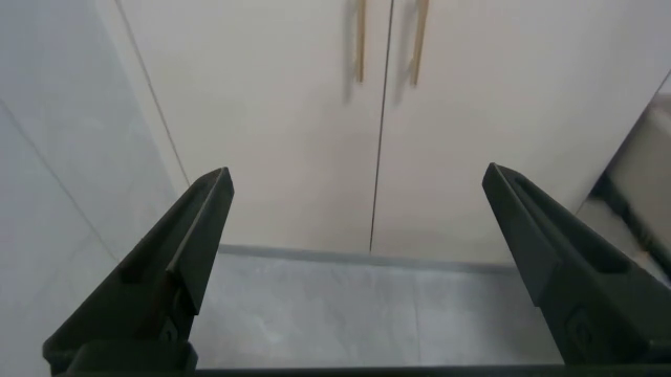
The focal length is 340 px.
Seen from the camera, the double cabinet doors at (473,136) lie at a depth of 57.4 centimeters.
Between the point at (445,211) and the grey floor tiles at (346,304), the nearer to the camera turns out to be the point at (445,211).
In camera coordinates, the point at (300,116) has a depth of 58.1 centimeters.
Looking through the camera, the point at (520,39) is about 46.3 centimeters away.
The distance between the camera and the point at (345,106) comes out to 55.9 centimeters.
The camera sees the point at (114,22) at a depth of 50.0 centimeters.
